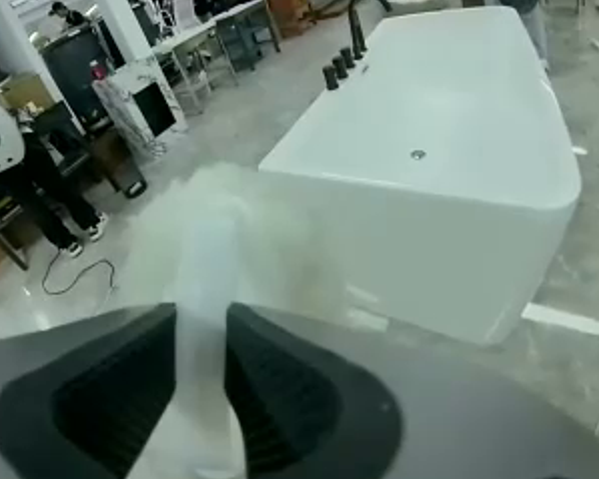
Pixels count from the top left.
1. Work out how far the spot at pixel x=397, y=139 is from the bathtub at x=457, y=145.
0.28 metres
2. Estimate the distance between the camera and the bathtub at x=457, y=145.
1.33 metres
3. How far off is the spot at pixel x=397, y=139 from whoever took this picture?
1.44 metres
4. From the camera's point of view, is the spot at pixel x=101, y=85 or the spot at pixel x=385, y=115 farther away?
the spot at pixel x=101, y=85
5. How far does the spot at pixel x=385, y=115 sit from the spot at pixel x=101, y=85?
2.16 metres
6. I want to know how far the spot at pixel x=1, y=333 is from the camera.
1.27 metres
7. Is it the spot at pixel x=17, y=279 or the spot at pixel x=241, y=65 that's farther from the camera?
the spot at pixel x=241, y=65
